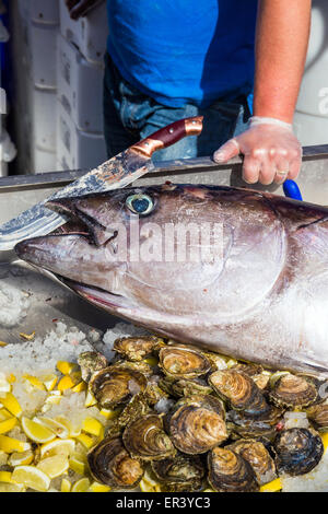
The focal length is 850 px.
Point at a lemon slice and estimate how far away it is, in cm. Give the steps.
Pixel: (31, 478)
Edges: (13, 471), (49, 485)
Span in pixels = √((49 − 13)² + (485 − 471)²) = 39 px
Physical span ≈ 5.4 cm
Distance = focal length × physical span ÷ span in pixels = 850 × 5.4 ÷ 39 = 117.7 cm
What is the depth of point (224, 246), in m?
1.252
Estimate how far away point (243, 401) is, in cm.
125.2
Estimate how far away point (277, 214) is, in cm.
128.7
